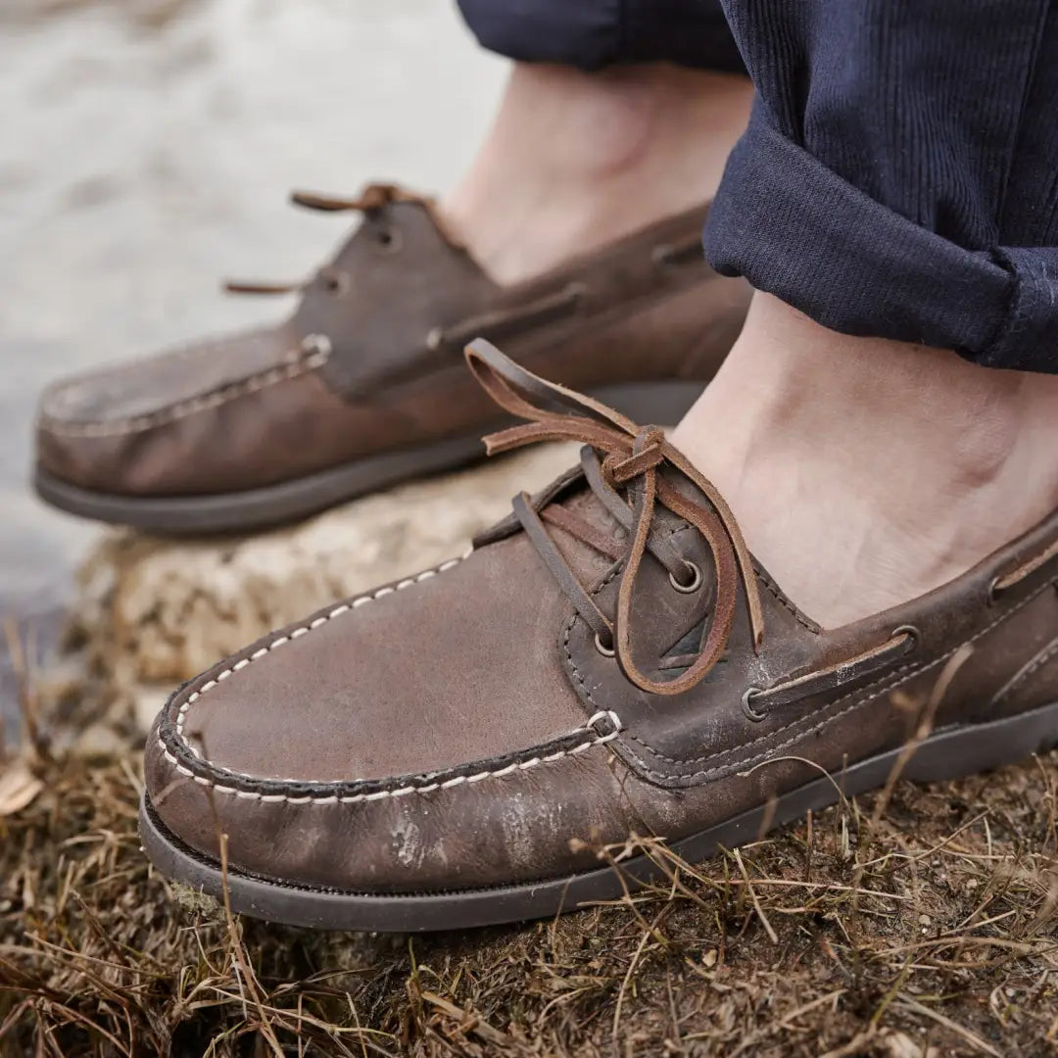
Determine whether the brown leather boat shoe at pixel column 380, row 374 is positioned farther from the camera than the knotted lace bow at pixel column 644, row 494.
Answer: Yes
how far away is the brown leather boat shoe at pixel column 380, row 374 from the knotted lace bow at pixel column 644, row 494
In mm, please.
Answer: 166
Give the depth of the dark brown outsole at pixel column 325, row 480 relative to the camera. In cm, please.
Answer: 61.9
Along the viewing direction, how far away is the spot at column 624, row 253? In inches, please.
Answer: 23.4
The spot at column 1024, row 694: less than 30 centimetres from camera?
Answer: No
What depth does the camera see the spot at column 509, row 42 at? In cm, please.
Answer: 56.9
